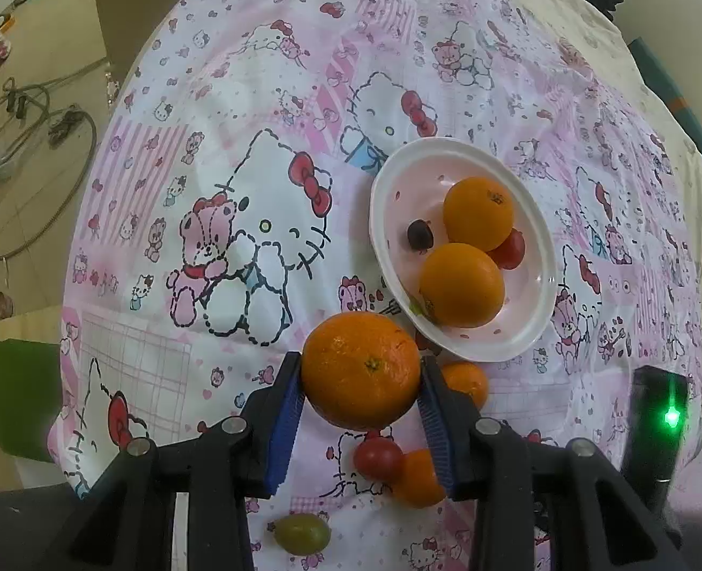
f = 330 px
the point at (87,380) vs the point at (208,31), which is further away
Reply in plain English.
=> From the camera's viewpoint, the farther of the point at (87,380) and the point at (208,31) is the point at (208,31).
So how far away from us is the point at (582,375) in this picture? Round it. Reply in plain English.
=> Looking through the camera, the point at (582,375) is about 29 centimeters away.
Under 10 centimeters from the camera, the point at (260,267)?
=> No.
